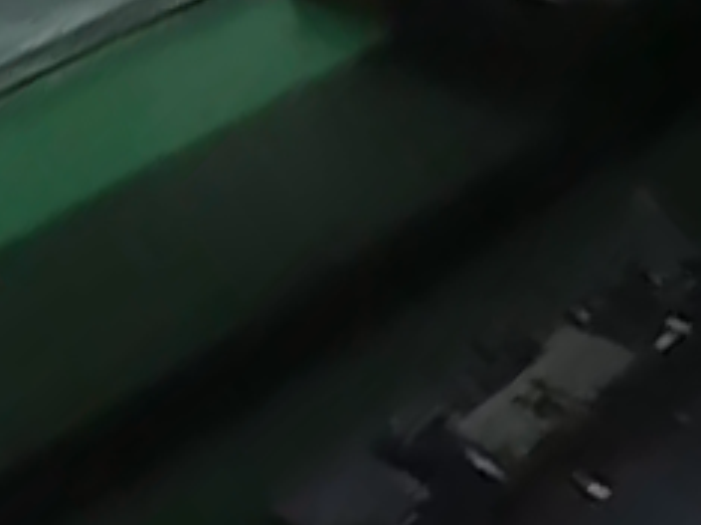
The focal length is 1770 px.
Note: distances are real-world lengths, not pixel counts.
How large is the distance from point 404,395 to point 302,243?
11.6 cm

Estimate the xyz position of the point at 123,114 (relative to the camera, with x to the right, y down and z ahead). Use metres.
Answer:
(-0.141, -0.092, 1.103)

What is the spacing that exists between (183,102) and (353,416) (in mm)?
434

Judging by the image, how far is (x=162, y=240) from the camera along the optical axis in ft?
2.64

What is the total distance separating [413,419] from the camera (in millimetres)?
709

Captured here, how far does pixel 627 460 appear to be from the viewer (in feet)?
2.22

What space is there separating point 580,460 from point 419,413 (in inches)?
2.79

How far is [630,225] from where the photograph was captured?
2.548ft

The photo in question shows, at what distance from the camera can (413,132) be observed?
877 mm

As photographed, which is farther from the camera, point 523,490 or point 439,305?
point 439,305

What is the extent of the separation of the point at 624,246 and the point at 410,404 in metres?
0.13

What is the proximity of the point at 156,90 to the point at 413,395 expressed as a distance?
0.44 metres

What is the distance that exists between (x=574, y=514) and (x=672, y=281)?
0.16 m

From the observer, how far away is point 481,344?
0.76 metres

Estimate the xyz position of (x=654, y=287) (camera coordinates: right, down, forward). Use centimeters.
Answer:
(13.4, 1.1, 77.6)

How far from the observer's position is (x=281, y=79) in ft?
3.68

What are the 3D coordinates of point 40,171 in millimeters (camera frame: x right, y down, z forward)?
(-184, -54, 1056)

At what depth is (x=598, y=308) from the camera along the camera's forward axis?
764 mm

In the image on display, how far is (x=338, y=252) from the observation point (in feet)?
2.68

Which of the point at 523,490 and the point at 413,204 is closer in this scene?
the point at 523,490
